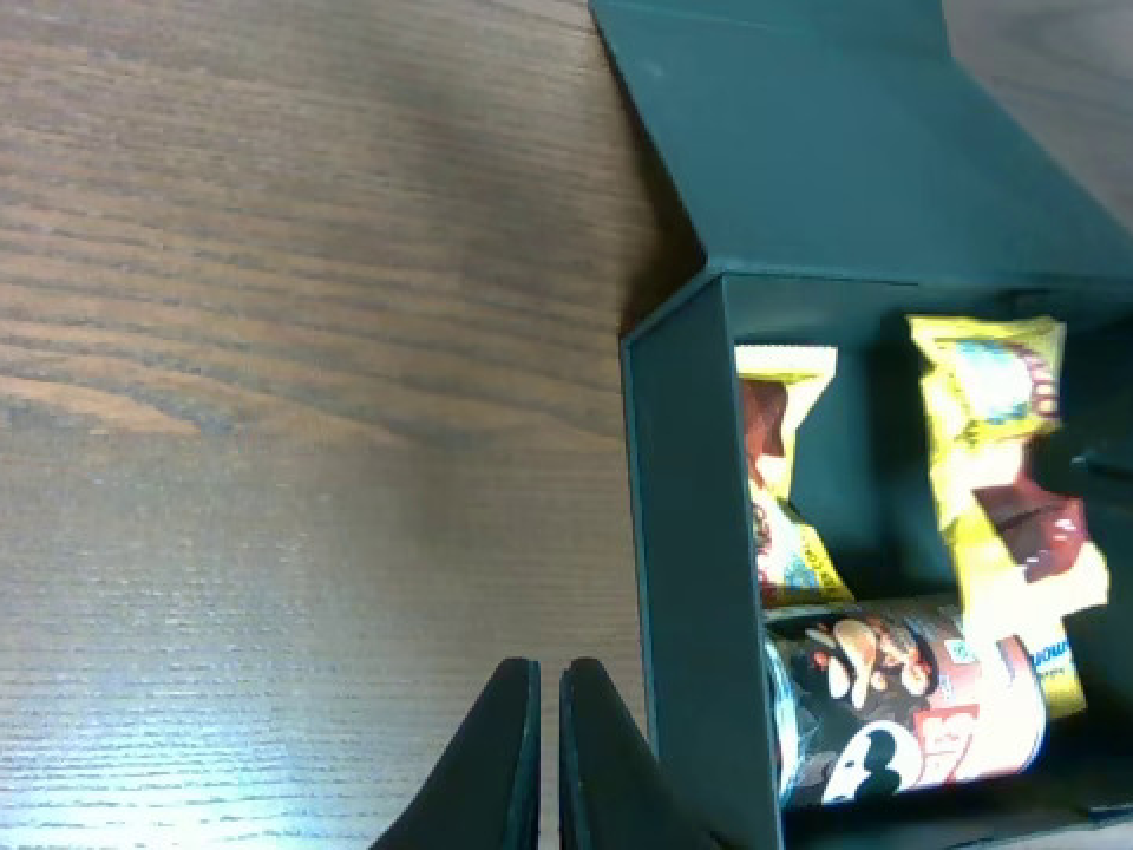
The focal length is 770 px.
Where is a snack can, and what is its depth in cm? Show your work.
Location: (909, 711)
Edge pixels: (898, 600), (915, 790)
Apparent size = sqrt((915 - 898)^2 + (790 - 600)^2) = 191 px
True size ≈ 6.1 cm
Depth = focal length * true size / apparent size = 770 * 6.1 / 191 = 24.6 cm
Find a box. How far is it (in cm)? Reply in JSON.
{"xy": [883, 208], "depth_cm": 28.2}
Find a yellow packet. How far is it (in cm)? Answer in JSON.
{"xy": [1030, 565], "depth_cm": 24.3}
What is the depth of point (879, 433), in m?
0.34
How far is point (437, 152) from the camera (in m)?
0.31
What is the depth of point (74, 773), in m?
0.24
